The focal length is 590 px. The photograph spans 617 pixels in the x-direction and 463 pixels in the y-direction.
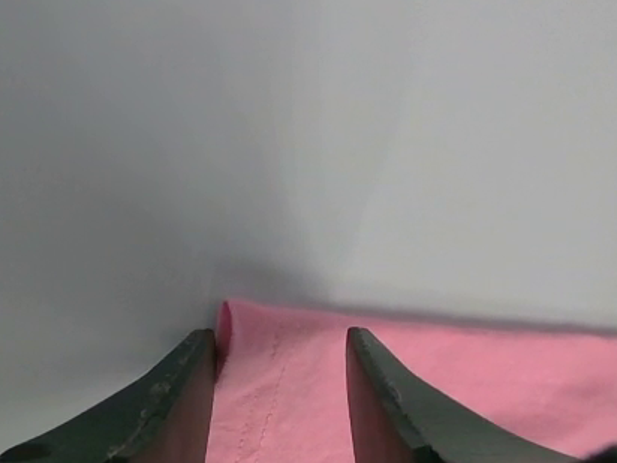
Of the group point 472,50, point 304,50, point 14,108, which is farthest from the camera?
point 472,50

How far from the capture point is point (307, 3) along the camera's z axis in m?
0.143

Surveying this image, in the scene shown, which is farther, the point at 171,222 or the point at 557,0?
the point at 557,0

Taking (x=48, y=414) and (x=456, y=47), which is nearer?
(x=48, y=414)

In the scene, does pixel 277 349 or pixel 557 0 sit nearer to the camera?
pixel 277 349

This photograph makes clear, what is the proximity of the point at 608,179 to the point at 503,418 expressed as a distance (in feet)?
0.294

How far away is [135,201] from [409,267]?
82 mm

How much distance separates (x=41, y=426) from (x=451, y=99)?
13.8 centimetres

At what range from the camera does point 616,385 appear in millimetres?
228

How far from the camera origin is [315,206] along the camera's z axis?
0.155m

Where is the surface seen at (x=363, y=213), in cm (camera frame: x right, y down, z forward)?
(1.5, -0.5, 16.2)

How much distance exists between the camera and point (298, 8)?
0.468 feet

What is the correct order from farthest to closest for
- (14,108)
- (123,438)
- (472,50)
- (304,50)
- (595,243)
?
1. (595,243)
2. (472,50)
3. (304,50)
4. (14,108)
5. (123,438)

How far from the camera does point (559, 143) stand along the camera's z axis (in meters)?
0.189

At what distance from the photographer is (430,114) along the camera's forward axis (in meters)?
0.166

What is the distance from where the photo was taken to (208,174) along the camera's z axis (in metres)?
0.141

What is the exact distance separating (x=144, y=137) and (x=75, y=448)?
0.258ft

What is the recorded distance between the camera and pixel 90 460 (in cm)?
6.6

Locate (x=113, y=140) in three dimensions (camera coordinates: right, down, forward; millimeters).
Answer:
(-44, -20, 129)

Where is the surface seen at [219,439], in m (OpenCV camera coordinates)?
(-0.024, 0.056, 0.154)

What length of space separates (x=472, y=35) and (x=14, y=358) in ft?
0.475

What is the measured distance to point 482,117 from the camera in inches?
6.85
